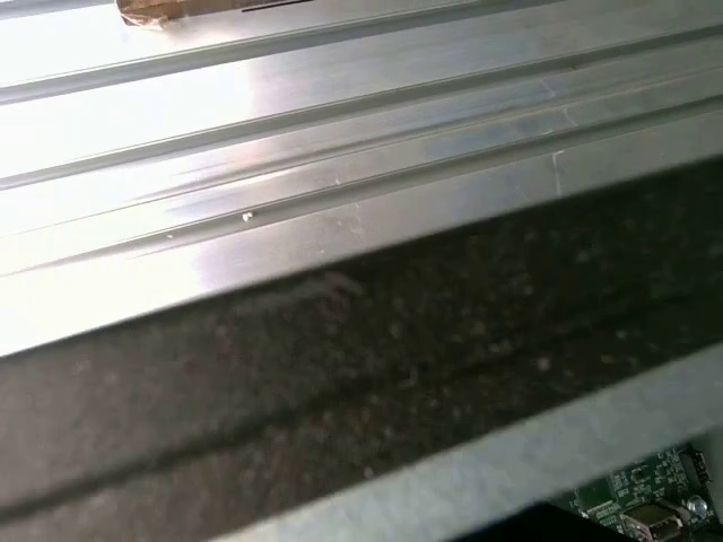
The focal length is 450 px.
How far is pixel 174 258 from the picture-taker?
189mm

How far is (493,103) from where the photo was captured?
21.9cm

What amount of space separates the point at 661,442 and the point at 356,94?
205 millimetres

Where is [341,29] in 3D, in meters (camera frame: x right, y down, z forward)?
(-0.010, -0.119, 0.213)

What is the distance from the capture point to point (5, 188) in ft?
0.597

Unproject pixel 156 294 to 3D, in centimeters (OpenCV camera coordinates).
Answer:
(-8.6, 0.7, 18.5)

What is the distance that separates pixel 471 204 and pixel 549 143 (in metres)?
0.053

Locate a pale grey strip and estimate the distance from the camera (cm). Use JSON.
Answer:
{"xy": [496, 459], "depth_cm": 2.8}

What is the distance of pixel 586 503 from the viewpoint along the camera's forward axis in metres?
0.181

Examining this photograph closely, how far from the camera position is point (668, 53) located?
237 millimetres

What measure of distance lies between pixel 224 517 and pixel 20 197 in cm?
21.1

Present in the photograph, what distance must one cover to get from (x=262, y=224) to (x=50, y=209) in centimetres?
8.7

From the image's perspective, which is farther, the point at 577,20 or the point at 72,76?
the point at 577,20

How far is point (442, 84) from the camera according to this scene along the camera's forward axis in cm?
21.6

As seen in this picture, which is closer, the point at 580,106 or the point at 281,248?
the point at 281,248

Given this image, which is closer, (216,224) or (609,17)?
(216,224)

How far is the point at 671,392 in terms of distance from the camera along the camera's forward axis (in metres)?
0.030

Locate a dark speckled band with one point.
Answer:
(397, 372)

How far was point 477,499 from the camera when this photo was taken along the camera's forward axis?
0.090 ft
